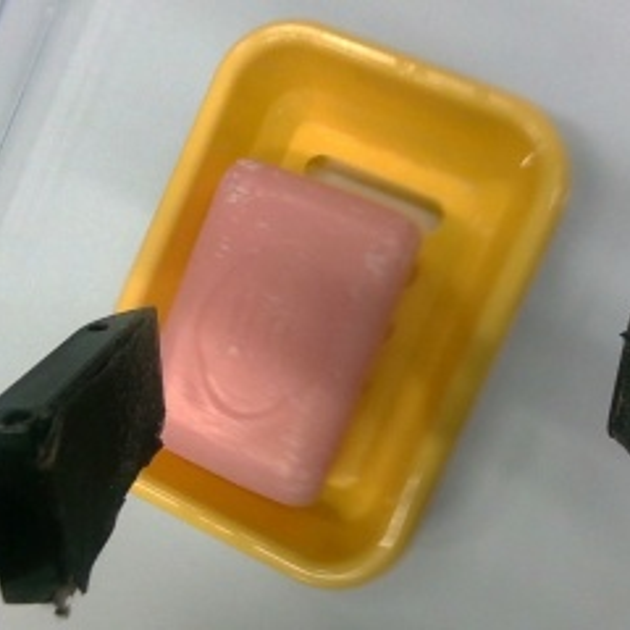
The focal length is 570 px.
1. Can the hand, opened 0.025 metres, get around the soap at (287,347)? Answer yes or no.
No
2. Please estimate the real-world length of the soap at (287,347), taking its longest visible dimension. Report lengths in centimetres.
It's about 7.6 centimetres long.
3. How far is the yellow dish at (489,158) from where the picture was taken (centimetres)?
Roughly 14.7 centimetres.
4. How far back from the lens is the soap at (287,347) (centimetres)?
Approximately 13.4 centimetres.
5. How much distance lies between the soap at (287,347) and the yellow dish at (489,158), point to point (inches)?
About 2.8 inches.
